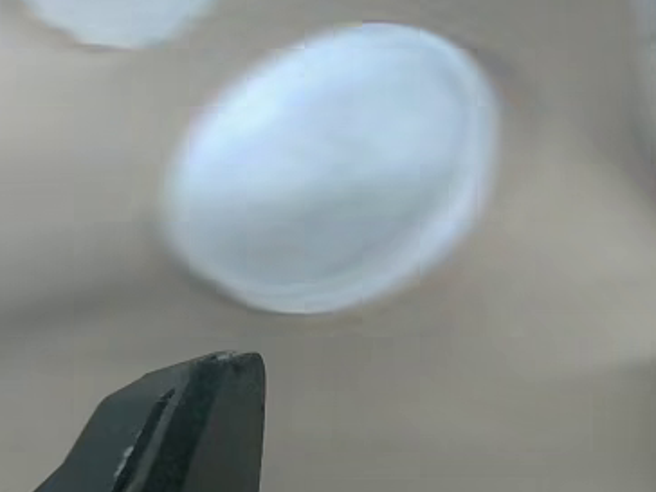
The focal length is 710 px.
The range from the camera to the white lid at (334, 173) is 13 cm.
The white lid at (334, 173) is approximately 6 cm in width.
